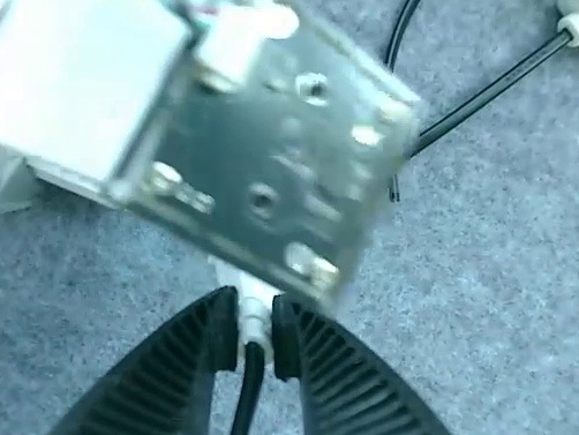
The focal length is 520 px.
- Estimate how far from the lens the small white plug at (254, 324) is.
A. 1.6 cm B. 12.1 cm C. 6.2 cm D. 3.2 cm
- B. 12.1 cm
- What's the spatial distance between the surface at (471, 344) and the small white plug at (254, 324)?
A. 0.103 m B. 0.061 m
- A. 0.103 m
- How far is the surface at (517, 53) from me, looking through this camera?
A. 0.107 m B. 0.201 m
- B. 0.201 m
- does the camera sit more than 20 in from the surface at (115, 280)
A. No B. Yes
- A. No
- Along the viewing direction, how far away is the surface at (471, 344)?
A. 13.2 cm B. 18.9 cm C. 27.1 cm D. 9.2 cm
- B. 18.9 cm
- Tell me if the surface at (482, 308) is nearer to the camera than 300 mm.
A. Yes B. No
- A. Yes
